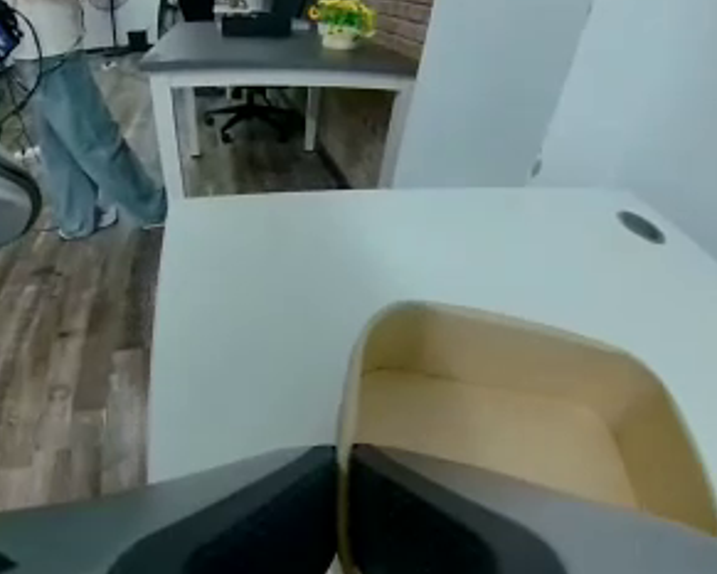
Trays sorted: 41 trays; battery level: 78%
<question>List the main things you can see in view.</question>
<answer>I can see a tan container, a white table, a dark-topped desk, a potted plant with yellow flowers, an office chair base and a person's legs.</answer>
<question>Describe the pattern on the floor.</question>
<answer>The floor has a wood-grain plank pattern in mixed brown and grey tones.</answer>
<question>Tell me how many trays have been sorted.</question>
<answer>41 trays have been sorted.</answer>
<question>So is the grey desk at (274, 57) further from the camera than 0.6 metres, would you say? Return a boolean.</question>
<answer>true</answer>
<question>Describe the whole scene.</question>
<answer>A gripper is closed on the near edge of an empty tan container that sits on a white table. Behind it is a desk with a dark top holding a pot of yellow flowers, next to a brick wall. Someone in blue jeans stands on the left side of the room.</answer>
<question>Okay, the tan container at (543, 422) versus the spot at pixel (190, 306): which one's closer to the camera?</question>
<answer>the tan container at (543, 422)</answer>
